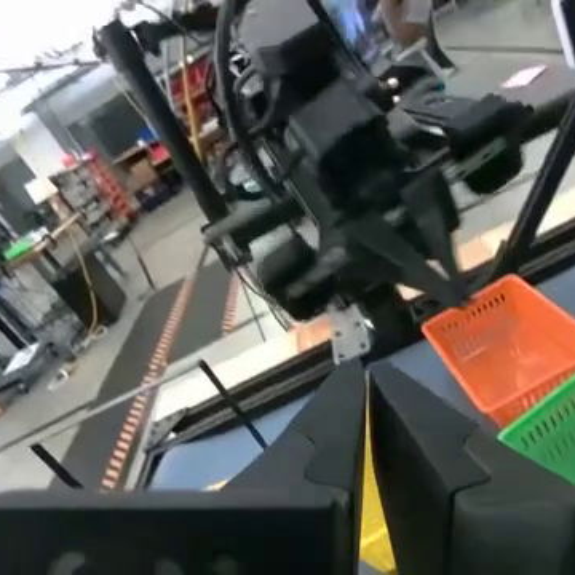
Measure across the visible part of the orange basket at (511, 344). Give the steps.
True span ≈ 12.3 cm
Opposite edges: (458, 380), (556, 305)
Span in pixels = √((556 − 458)² + (380 − 305)²) = 123 px
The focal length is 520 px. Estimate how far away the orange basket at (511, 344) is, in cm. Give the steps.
Depth = focal length × true span / span in pixels = 520 × 12.3 / 123 = 52.0 cm
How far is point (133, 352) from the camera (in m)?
3.276
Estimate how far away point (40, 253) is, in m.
3.834
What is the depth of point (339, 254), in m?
0.326
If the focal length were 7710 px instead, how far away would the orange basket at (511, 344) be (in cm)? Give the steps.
Depth = focal length × true span / span in pixels = 7710 × 12.3 / 123 = 771.0 cm
